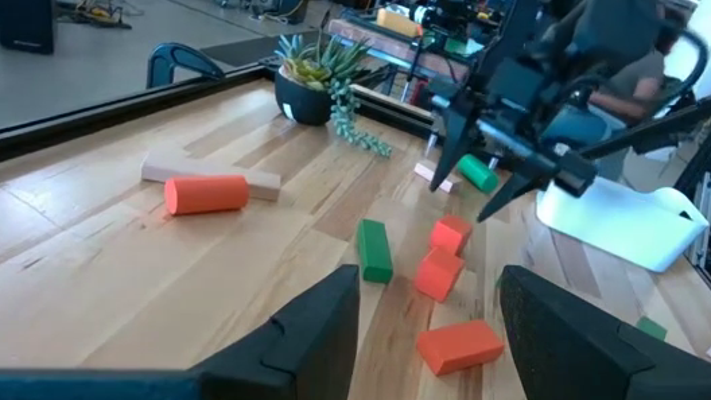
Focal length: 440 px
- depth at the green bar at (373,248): 385 mm
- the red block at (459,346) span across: 30 mm
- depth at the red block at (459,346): 310 mm
